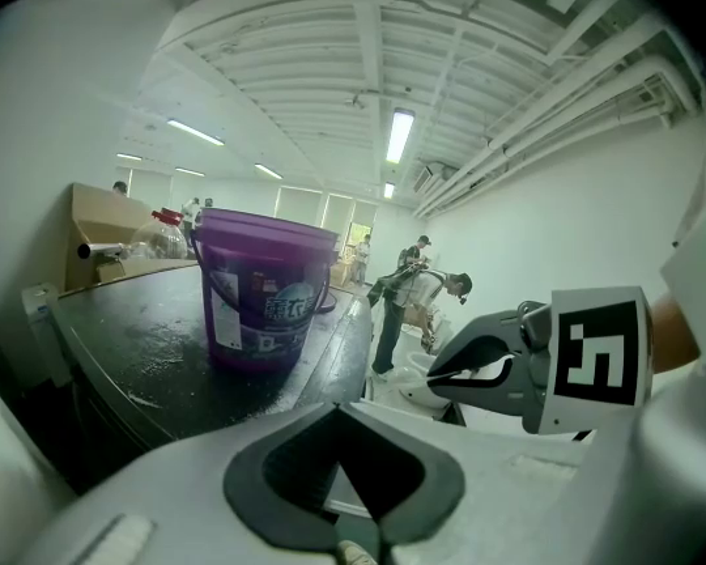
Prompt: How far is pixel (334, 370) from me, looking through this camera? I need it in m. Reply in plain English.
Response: From the lens, pixel (334, 370) is about 0.237 m away.

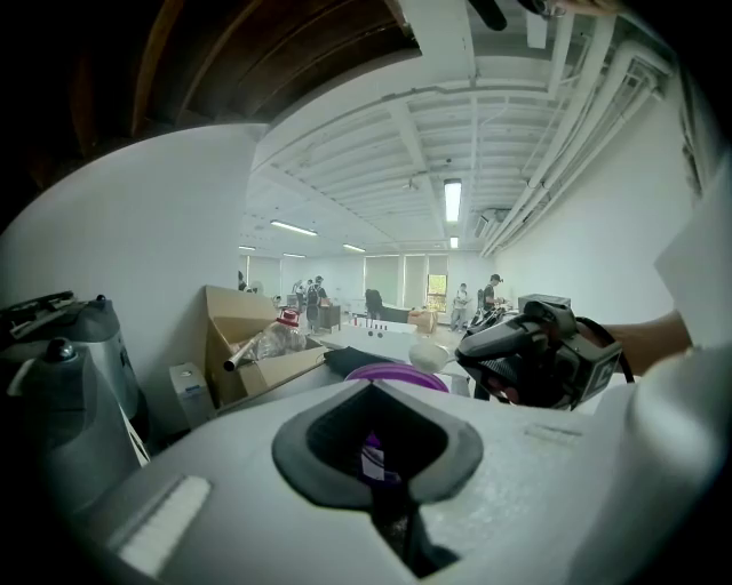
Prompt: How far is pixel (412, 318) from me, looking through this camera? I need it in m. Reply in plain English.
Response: From the lens, pixel (412, 318) is about 4.409 m away.

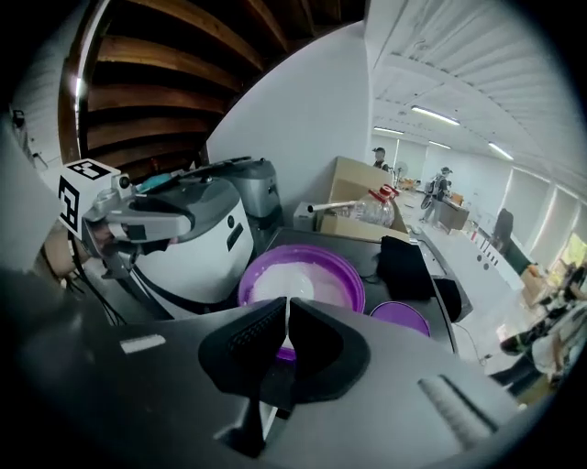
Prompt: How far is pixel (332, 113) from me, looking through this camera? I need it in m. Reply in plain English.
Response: From the lens, pixel (332, 113) is about 0.951 m away.

